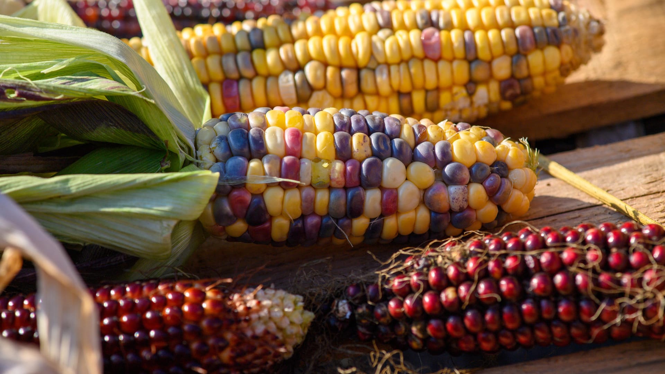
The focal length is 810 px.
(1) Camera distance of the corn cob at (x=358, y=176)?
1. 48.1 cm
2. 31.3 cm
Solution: 2
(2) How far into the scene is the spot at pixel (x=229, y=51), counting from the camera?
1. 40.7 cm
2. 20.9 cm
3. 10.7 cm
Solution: 1
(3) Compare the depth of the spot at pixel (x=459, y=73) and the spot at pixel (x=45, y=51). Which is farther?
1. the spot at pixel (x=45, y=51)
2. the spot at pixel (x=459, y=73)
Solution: 2
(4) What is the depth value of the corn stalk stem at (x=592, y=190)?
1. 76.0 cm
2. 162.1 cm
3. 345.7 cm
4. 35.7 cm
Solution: 4
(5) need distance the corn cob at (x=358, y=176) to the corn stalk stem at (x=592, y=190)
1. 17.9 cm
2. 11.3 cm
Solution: 2
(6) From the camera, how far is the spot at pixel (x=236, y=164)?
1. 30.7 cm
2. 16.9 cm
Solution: 1
